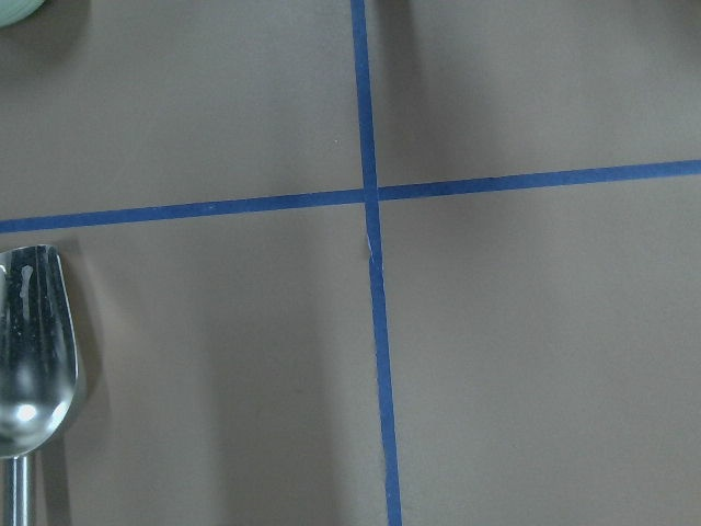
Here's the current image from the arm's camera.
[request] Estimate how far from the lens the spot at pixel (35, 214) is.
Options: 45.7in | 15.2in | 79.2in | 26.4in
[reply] 15.2in
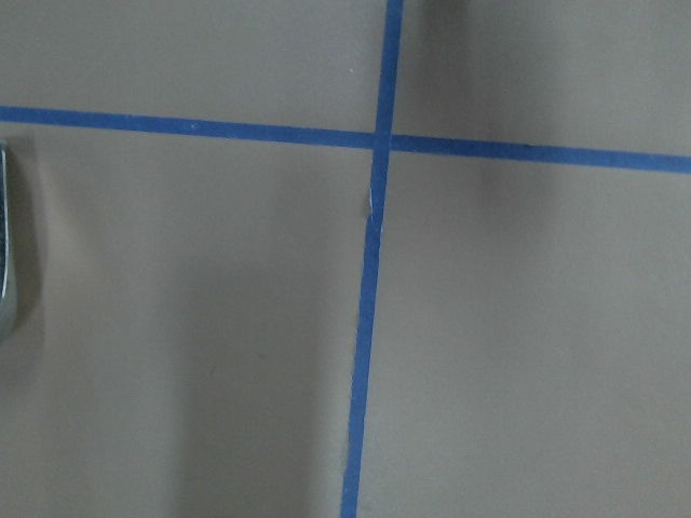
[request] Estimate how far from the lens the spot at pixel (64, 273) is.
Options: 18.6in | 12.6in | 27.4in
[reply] 12.6in
